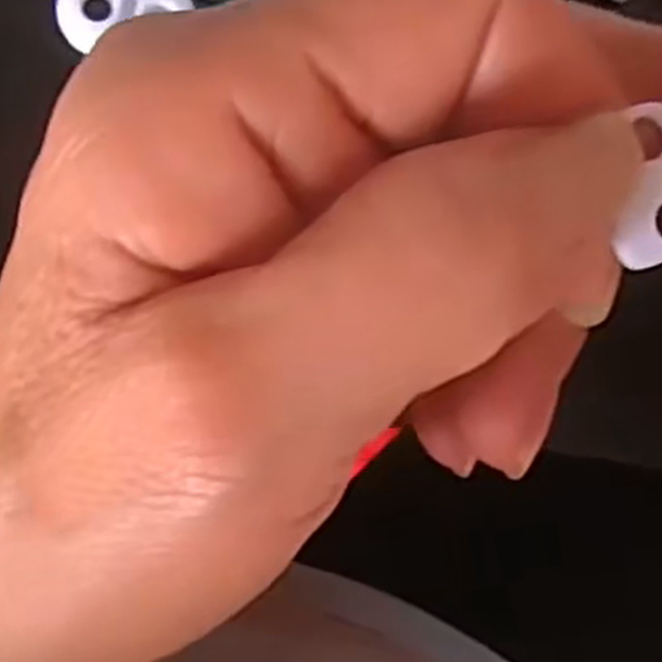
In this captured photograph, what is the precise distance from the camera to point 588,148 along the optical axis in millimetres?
118

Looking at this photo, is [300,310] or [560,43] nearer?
[300,310]

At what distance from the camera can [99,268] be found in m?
0.110

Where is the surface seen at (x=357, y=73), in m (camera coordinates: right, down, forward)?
(0.003, -0.028, 0.115)

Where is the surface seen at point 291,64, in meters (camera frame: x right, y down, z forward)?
(-0.004, -0.029, 0.112)

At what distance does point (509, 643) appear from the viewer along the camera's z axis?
0.440 metres

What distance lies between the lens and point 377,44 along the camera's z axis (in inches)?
4.53

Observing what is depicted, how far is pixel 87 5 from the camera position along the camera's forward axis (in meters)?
0.173

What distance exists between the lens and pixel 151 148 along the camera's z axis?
0.110 m

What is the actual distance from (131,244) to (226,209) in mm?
11

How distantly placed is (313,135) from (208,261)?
0.060 feet

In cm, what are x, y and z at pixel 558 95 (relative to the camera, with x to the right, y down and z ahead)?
(2.7, -2.8, 12.6)

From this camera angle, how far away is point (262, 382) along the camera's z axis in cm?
10.0

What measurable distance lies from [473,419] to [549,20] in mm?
56

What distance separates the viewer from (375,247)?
0.337 feet

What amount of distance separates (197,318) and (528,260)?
0.034m

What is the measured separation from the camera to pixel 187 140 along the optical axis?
0.360ft

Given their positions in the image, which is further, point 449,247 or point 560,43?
point 560,43

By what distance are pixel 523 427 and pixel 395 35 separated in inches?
2.33
